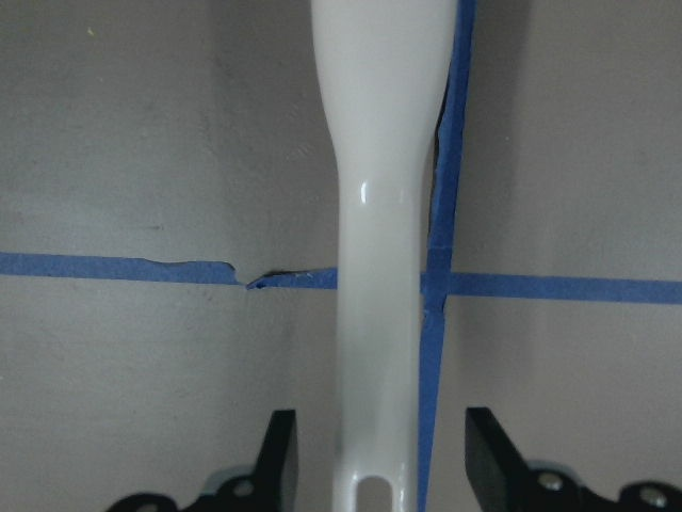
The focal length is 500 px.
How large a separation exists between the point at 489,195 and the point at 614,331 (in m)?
0.079

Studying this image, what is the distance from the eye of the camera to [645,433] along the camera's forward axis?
0.219m

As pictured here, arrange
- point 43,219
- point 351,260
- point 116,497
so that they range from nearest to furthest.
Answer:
1. point 351,260
2. point 43,219
3. point 116,497

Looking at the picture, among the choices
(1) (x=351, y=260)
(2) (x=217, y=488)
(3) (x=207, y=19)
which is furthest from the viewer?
(3) (x=207, y=19)

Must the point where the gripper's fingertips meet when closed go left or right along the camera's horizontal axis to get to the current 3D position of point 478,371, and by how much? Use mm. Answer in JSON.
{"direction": "right", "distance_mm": 47}

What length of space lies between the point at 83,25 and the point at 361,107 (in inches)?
4.70

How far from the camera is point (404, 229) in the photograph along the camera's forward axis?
135mm

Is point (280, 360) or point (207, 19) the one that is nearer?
point (207, 19)

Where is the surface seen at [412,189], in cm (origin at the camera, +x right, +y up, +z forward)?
(1.9, 1.9, 13.5)

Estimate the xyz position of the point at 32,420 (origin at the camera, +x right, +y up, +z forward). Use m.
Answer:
(-0.148, -0.078, 0.235)

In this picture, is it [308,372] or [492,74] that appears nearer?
[492,74]

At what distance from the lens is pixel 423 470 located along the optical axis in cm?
23.1

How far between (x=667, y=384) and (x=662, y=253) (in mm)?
60

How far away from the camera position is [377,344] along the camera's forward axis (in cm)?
13.5

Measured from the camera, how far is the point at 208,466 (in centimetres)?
23.7

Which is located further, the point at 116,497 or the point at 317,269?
the point at 116,497

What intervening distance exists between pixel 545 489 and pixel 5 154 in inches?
8.60

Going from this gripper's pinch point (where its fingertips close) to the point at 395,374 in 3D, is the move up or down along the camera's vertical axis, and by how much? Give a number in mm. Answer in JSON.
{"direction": "up", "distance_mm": 26}

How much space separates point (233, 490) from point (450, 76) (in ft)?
0.489

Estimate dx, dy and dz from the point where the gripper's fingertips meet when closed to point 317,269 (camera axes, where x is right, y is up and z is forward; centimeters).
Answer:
(-2.3, 5.3, 4.3)

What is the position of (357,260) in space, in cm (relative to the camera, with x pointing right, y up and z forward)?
(0.4, -0.1, 13.6)

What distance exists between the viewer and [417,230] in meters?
0.137

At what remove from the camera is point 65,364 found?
22.4 cm

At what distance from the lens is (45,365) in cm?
22.5

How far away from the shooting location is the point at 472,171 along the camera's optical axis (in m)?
0.188

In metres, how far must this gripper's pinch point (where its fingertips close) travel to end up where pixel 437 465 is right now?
0.086

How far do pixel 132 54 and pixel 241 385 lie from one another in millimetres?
142
